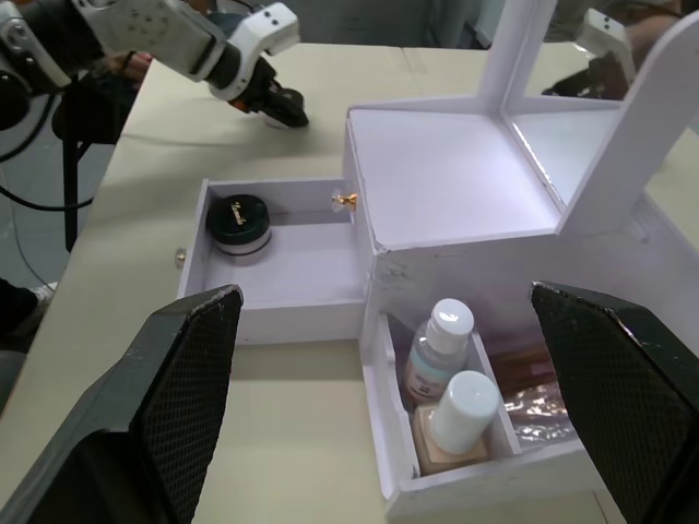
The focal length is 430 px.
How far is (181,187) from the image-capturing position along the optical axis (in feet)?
1.477

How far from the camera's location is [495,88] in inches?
13.86

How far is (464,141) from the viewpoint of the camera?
332mm

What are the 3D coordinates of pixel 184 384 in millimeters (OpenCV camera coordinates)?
(-27, 21, 69)

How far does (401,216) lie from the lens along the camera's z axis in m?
0.267

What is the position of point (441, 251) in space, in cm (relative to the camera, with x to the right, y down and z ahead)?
(5.4, -0.4, 25.3)

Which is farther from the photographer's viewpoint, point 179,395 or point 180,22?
point 180,22

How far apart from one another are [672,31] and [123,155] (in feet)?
1.619

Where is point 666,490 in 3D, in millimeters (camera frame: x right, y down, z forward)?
(46, 34, 62)

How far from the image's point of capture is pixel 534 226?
0.264 metres

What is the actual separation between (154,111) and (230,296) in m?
0.534

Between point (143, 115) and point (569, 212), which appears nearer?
point (569, 212)

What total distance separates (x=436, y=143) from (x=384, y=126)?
0.043 meters

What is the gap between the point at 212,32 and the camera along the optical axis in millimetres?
414

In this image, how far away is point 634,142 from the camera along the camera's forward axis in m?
0.208

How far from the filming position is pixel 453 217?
0.268m

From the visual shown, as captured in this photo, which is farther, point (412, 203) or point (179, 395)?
point (412, 203)

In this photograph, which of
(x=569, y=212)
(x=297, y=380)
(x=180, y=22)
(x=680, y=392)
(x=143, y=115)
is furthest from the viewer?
(x=143, y=115)

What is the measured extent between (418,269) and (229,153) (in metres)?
0.321

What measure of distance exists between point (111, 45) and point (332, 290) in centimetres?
28.6

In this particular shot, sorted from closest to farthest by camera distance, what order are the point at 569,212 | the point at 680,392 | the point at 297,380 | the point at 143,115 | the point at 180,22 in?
the point at 680,392 < the point at 569,212 < the point at 297,380 < the point at 180,22 < the point at 143,115

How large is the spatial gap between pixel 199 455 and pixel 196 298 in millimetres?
31

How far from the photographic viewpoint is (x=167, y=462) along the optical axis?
64 mm
